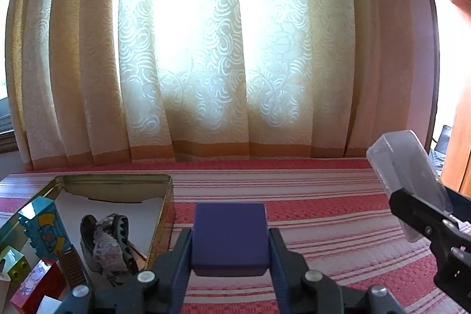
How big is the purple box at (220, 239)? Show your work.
Physical span ≈ 3.7 cm
Endpoints: (192, 239), (268, 239)
Span in the image = 268 - 192 = 76 px
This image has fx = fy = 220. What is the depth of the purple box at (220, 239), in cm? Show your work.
Depth = focal length · physical span / span in the image = 220 · 3.7 / 76 = 10.7 cm
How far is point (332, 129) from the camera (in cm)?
48.5
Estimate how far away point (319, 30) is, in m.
0.39
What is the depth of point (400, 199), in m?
0.11
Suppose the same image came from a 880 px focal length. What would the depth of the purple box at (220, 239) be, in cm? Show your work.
Depth = focal length · physical span / span in the image = 880 · 3.7 / 76 = 42.8 cm
